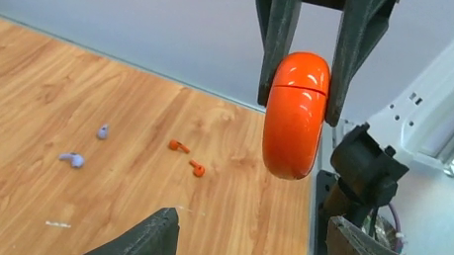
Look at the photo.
TCP to the orange-red charging case @ column 297, row 103 along tool axis (inches) = 0.7
gripper lateral delta to the orange-red charging case @ column 297, row 103 (inches) = 0.6 to the right
